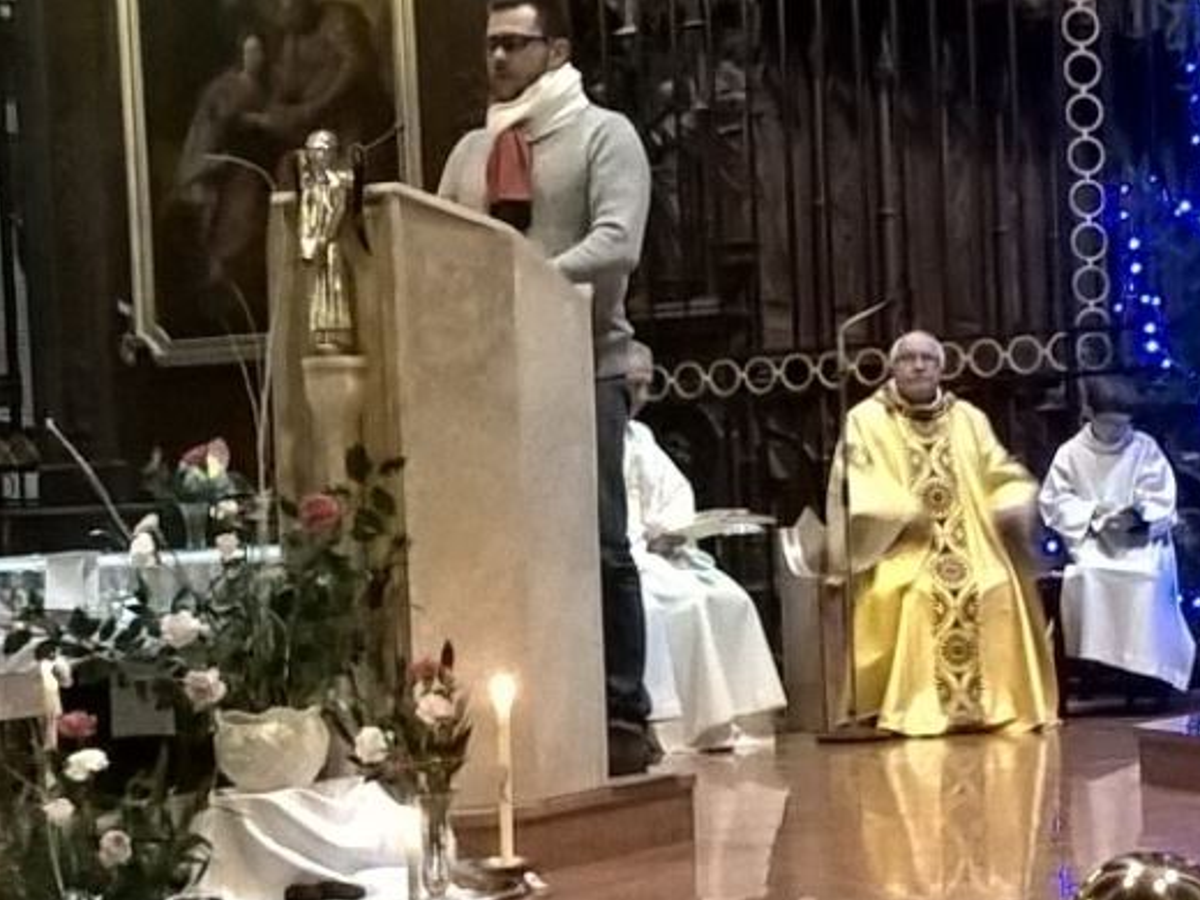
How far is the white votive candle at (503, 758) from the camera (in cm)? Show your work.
Edge pixels: (503, 671), (503, 868)
True size ≈ 40.7 cm
Size in pixels = 868 − 671 = 197 px
Focal length ≈ 2850 px
Distance = focal length × true size / size in pixels = 2850 × 40.7 / 197 = 588.8 cm
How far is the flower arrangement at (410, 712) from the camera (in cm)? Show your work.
Edge pixels: (447, 642), (446, 796)
True size ≈ 30.9 cm
Size in pixels = √((447 − 446)² + (796 − 642)²) = 154 px
Distance = focal length × true size / size in pixels = 2850 × 30.9 / 154 = 571.9 cm
